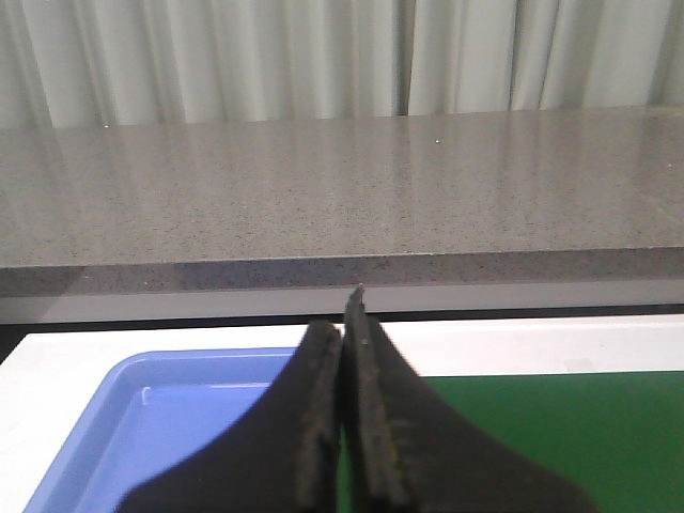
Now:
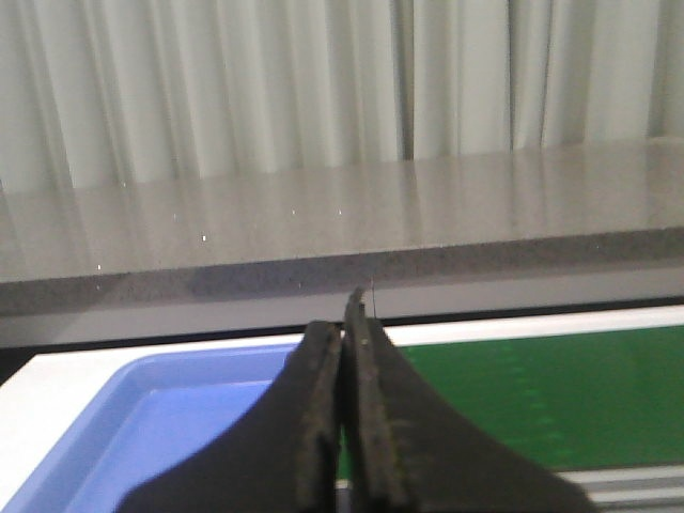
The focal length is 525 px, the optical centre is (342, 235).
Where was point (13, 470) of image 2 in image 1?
[15, 478]
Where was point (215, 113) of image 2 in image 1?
[202, 54]
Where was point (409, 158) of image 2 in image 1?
[404, 114]
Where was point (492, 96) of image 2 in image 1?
[495, 51]
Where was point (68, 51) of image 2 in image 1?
out of view
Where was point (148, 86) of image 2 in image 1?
[129, 20]
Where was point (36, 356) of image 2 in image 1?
[27, 336]
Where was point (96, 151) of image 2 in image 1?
[75, 87]
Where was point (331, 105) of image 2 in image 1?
[326, 52]
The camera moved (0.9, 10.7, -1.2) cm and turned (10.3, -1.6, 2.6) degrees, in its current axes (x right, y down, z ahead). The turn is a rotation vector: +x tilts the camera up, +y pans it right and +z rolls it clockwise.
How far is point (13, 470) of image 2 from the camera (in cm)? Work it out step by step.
Match in image 1: (15, 478)
Lens distortion: small
Without the rotation = (15, 478) rotated by (-10.3, 1.6, -2.6) degrees = (15, 615)
Disparity in y = 615 − 470 = 145 px
Pixels from centre = 615 − 235 = 380 px
Depth = (focal length × move down − pixels from centre × move ahead) / disparity = (525 × 10.7 − 380 × (-1.2)) / 145 = (5617.5 − (-456)) / 145 = 6073.5 / 145 = 41.9 cm
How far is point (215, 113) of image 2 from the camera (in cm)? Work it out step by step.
Match in image 1: (202, 54)
Lens distortion: small
Without the rotation = (202, 54) rotated by (-10.3, 1.6, -2.6) degrees = (218, 161)
Disparity in y = 161 − 113 = 48 px
Pixels from centre = 161 − 235 = -74 px
Depth = (focal length × move down − pixels from centre × move ahead) / disparity = (525 × 10.7 − (-74) × (-1.2)) / 48 = (5617.5 − 88.8) / 48 = 5528.7 / 48 = 115.2 cm
